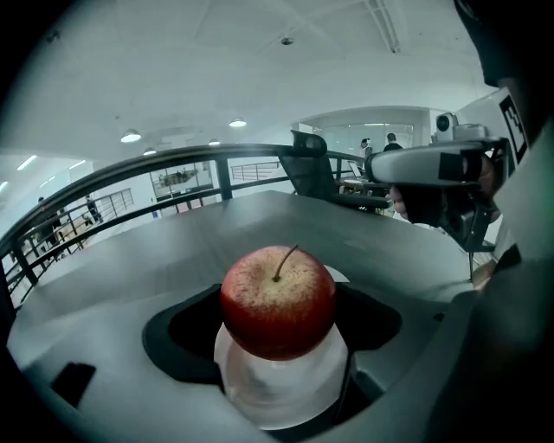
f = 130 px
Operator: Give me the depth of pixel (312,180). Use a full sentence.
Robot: The z-distance from the camera to pixel (312,180) is 33.5 inches.
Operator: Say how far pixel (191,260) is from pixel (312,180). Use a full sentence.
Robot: The 3D distance between pixel (191,260) and pixel (312,180) comes to 32.6 inches.
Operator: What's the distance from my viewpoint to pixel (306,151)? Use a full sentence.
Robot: The photo places pixel (306,151) at a depth of 32.0 inches.
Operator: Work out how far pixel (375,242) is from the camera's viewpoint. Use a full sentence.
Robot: The depth of pixel (375,242) is 8.8 inches.
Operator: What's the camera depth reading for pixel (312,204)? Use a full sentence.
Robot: The photo places pixel (312,204) at a depth of 18.2 inches.
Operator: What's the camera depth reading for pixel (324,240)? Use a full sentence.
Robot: Seen from the camera, pixel (324,240) lies at a depth of 9.8 inches.
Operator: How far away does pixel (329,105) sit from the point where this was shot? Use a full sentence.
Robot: Pixel (329,105) has a depth from the camera of 95.9 inches.
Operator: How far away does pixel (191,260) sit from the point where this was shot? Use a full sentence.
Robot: The camera is separated from pixel (191,260) by 8.2 inches.
